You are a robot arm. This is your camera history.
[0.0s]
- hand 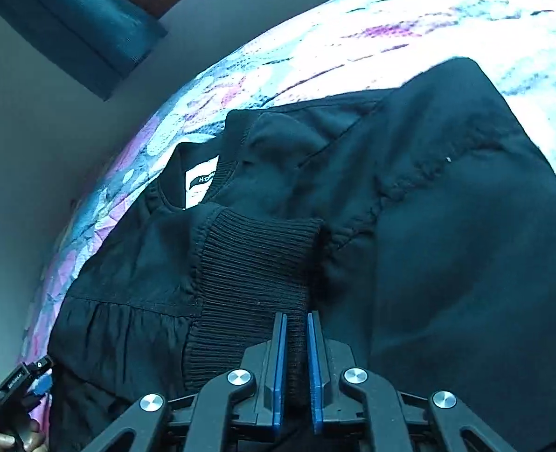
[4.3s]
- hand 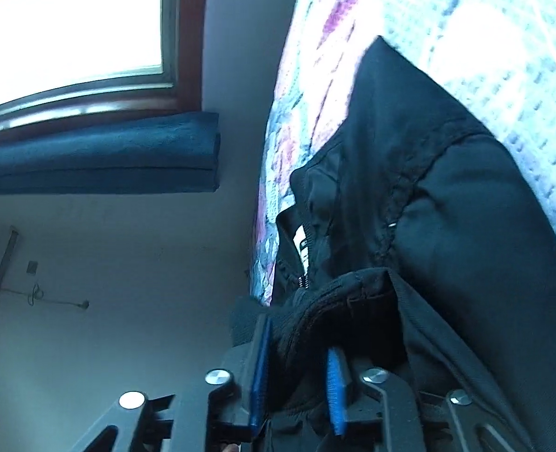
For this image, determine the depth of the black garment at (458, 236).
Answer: Relative to the camera, the black garment at (458, 236) sits at a depth of 0.084 m.
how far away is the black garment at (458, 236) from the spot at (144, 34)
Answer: The spot at (144, 34) and the black garment at (458, 236) sit about 0.947 m from each other.
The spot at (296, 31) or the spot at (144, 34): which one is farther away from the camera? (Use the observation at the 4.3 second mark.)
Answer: Comparing how far the spot at (296, 31) and the spot at (144, 34) are from the camera, the farther is the spot at (144, 34).
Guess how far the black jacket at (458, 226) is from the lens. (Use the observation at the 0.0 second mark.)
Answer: The black jacket at (458, 226) appears at a camera distance of 0.090 m.
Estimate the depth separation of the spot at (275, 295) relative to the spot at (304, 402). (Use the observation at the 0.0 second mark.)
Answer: From the viewpoint, the spot at (275, 295) is farther than the spot at (304, 402) by approximately 0.030 m.
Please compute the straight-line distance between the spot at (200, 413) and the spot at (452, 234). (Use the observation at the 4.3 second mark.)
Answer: As the crow flies, the spot at (200, 413) to the spot at (452, 234) is 0.095 m.
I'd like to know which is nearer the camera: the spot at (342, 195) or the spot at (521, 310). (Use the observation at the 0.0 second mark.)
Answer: Out of the spot at (342, 195) and the spot at (521, 310), closest to the camera is the spot at (521, 310).
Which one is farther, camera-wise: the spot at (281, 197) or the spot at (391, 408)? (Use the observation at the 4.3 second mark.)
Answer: Out of the spot at (281, 197) and the spot at (391, 408), the one further from the camera is the spot at (281, 197).
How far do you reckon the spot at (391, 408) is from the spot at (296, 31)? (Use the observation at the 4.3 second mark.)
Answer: A straight line from the spot at (391, 408) to the spot at (296, 31) would be 0.489 m long.
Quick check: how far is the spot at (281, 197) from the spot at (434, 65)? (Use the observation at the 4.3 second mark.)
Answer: The straight-line distance between the spot at (281, 197) and the spot at (434, 65) is 0.381 m.
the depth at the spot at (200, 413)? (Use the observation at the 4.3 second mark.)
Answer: The range from the camera to the spot at (200, 413) is 0.058 m.
